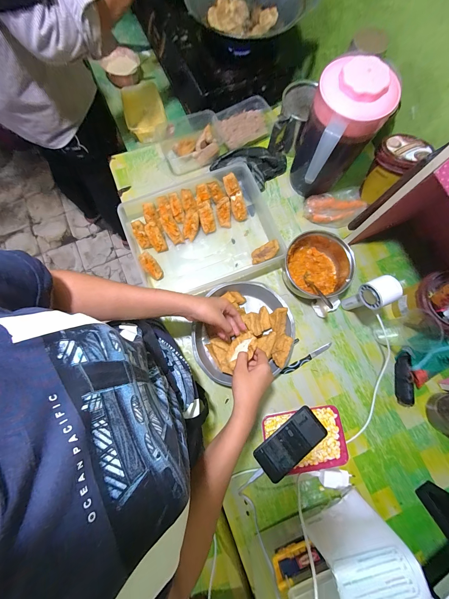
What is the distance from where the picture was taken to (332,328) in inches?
24.40

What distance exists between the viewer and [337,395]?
1.908 ft

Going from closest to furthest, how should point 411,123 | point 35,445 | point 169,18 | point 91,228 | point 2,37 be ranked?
point 35,445
point 2,37
point 411,123
point 169,18
point 91,228

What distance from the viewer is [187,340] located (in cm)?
60.2

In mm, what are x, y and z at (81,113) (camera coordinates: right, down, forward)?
(-410, -535, 685)

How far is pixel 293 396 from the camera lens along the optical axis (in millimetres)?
582

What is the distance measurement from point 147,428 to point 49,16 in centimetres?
66.9

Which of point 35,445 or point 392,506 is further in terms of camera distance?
point 392,506

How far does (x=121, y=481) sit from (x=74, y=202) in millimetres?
1709

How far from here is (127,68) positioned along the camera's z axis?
81.8cm

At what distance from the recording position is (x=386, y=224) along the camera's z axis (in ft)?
2.01

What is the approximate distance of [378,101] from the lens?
0.44m

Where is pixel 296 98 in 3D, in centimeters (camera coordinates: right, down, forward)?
(19.2, -53.9, 63.8)

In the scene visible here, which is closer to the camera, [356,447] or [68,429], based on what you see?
[68,429]

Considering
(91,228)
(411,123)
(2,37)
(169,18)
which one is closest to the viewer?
(2,37)

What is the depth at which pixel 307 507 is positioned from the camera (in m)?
0.52

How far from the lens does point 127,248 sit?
1453 mm

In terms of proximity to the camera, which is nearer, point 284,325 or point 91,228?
point 284,325

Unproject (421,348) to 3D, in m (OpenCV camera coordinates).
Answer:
(0.487, 0.121, 0.589)

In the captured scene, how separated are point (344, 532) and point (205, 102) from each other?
1113 mm

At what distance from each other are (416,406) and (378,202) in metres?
0.50

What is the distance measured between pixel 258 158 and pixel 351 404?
2.305 feet

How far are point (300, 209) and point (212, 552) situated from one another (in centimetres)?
86.3
